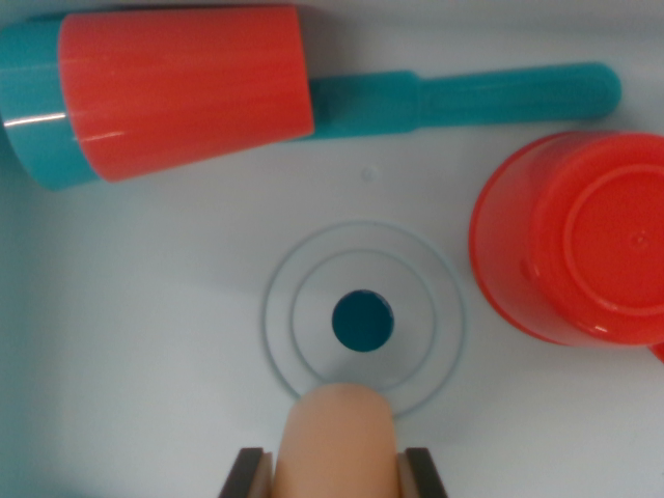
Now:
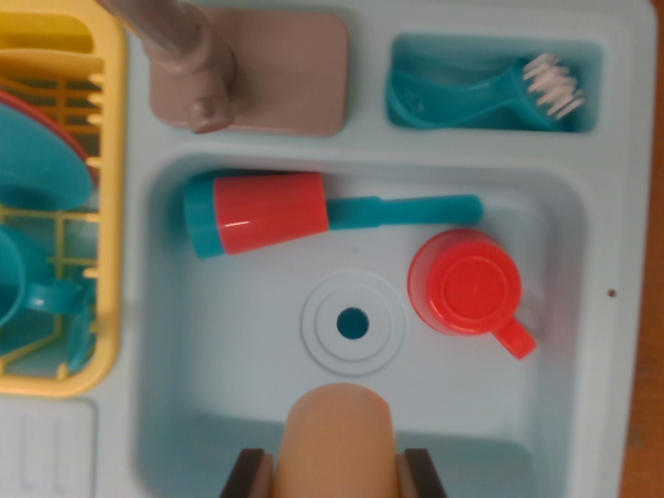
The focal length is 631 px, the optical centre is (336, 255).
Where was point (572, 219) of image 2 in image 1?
out of view
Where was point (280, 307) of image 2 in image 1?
[224, 291]
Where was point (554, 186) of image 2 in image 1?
out of view
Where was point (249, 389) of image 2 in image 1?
[166, 447]
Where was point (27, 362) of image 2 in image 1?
out of view
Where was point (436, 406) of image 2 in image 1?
[523, 477]
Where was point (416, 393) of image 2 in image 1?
[485, 454]
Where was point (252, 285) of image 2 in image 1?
[169, 249]
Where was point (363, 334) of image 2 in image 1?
[383, 342]
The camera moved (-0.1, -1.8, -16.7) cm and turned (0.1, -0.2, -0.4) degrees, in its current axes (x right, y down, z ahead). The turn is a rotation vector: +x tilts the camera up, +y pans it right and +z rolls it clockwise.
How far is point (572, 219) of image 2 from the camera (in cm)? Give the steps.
In image 1: out of view, so can't triangulate
Depth by eye ~ 29.9 cm
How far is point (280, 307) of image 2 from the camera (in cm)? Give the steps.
In image 1: (224, 291)
Lens distortion: small
Without the rotation = (224, 291) rotated by (-0.1, 0.2, 0.4) degrees = (226, 291)
Parallax in x = 226 - 280 = -54 px
Pixels from centre = 226 - 336 = -110 px
Depth = (focal length * move right - pixels from centre * move ahead) / parallax = (631 * (-0.1) - (-110) * (-16.7)) / (-54) = (-63.1 - 1837) / (-54) = -1900.1 / (-54) = 35.2 cm
